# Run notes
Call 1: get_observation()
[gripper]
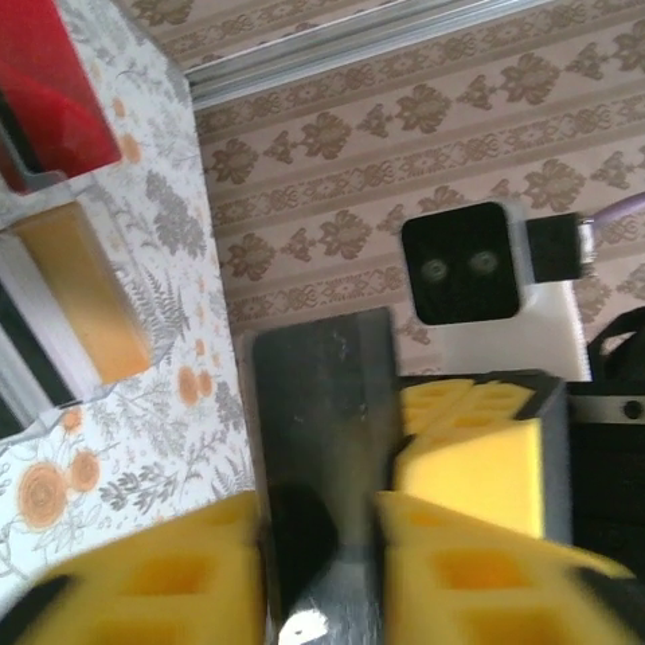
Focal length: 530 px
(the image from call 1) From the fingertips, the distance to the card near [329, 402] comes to 0.8 inches.
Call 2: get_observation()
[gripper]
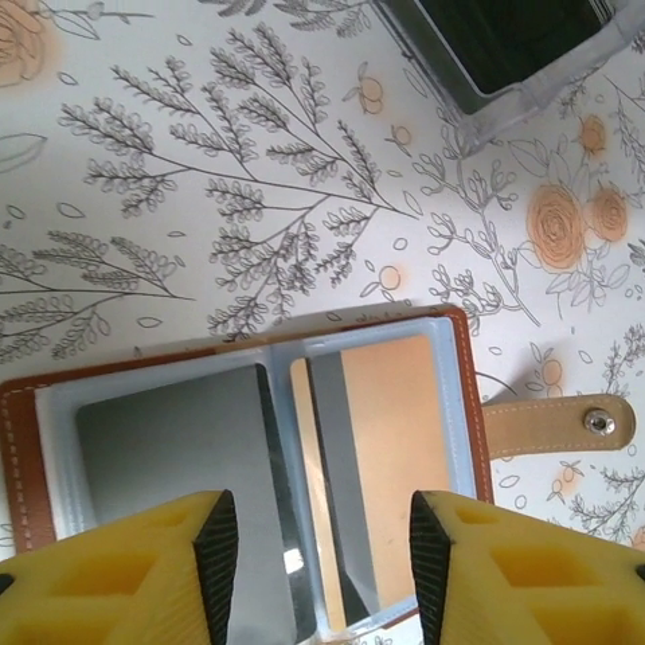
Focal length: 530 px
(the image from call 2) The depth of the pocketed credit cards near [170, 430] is 5.6 inches.
